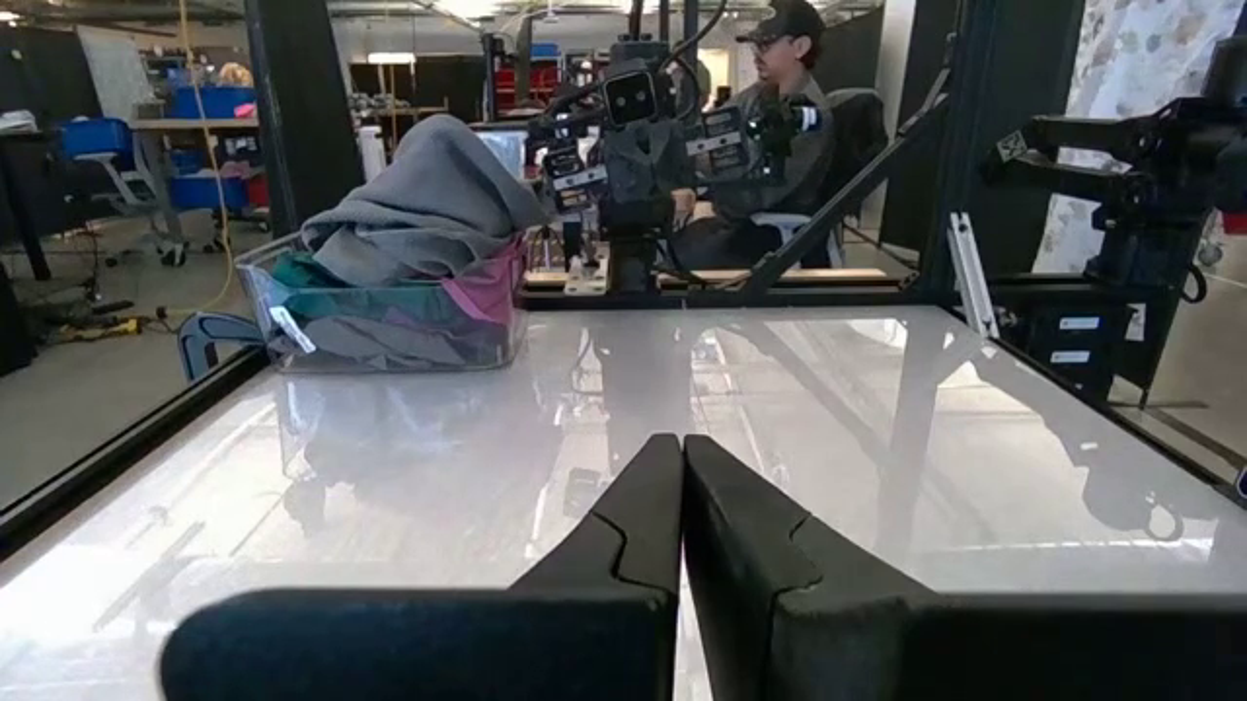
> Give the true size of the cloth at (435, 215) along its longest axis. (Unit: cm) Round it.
17 centimetres
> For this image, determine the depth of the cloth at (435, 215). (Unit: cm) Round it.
55 centimetres
